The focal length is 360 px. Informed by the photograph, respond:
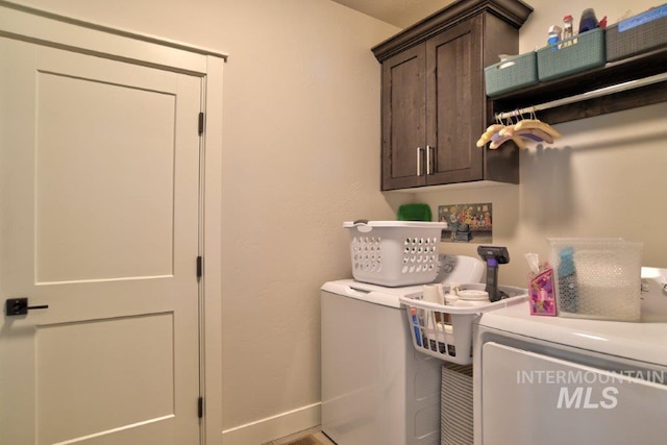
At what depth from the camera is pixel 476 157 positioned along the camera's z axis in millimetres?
1863

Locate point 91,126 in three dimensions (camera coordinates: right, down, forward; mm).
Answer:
(-1107, -438, 1625)

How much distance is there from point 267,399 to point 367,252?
1033 mm

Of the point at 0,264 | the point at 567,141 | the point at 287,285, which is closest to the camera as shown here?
the point at 0,264

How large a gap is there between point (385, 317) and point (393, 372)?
240mm

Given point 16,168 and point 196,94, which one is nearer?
point 16,168

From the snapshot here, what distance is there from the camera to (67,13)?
1.56 meters

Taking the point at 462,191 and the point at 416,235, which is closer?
the point at 416,235

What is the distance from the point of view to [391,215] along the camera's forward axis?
262 centimetres

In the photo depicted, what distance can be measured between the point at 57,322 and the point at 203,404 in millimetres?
796

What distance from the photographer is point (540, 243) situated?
1906 millimetres

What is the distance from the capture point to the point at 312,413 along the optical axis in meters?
2.20

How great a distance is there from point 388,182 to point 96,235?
1.72m

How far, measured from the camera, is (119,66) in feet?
5.51

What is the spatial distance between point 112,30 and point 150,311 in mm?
1325

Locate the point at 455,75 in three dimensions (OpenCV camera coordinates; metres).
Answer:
(0.68, -0.82, 1.98)

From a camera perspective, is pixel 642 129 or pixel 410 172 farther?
pixel 410 172

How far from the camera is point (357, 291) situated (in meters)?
1.88

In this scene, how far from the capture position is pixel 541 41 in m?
1.92

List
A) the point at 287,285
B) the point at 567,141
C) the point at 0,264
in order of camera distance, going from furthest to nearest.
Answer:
the point at 287,285 > the point at 567,141 > the point at 0,264

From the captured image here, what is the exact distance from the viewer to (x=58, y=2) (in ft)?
5.09

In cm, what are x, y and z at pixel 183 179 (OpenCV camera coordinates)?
(-77, -22, 183)

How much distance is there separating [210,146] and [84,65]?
626mm
